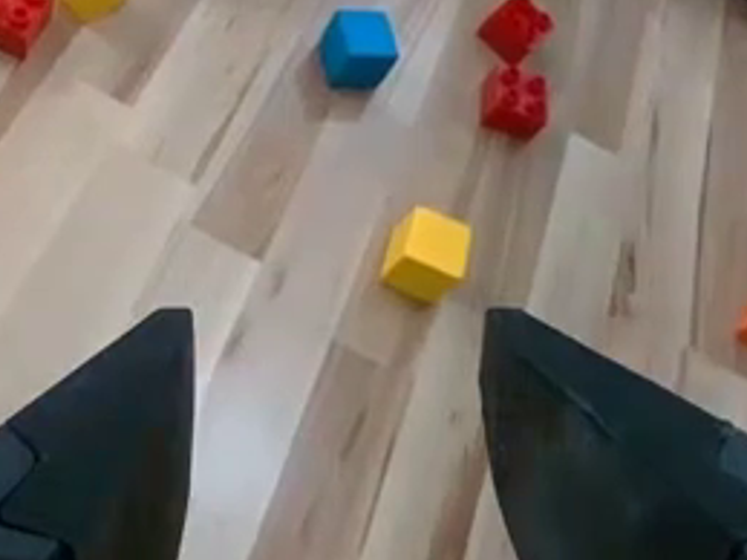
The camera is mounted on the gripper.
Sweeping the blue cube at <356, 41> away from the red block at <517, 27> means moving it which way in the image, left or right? left
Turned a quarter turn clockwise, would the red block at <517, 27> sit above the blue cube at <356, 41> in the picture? no
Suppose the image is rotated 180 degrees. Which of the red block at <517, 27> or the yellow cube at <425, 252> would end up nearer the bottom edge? the red block
